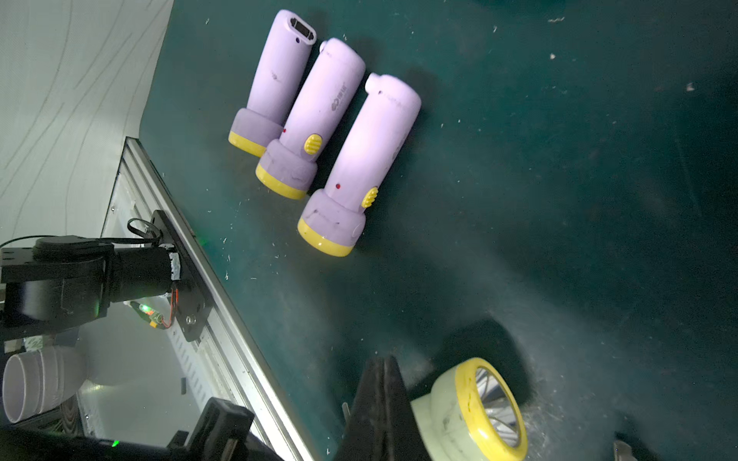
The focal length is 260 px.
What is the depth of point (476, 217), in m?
0.172
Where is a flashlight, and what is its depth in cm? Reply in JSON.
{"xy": [285, 168], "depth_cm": 21.3}
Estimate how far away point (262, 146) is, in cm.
24.0
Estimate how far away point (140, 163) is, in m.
0.457
